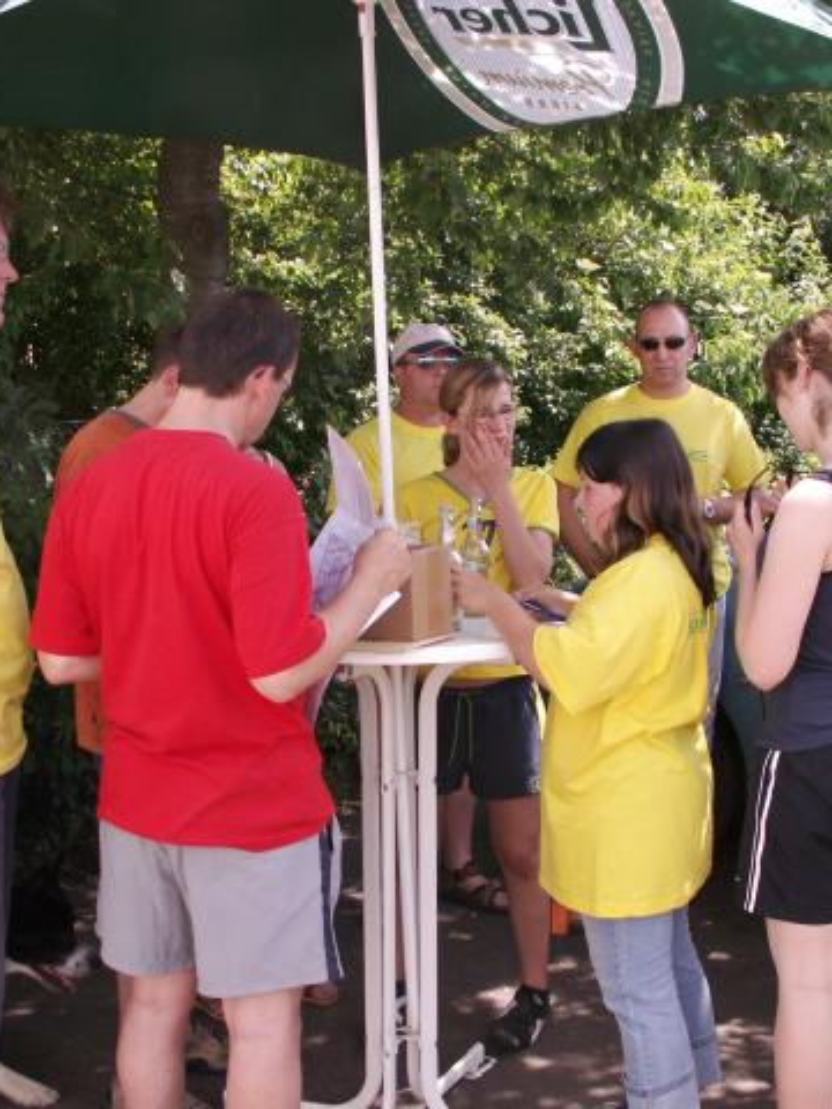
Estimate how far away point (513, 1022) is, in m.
3.638
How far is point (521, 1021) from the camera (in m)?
3.638
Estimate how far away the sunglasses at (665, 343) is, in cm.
415.0
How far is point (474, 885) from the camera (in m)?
4.681
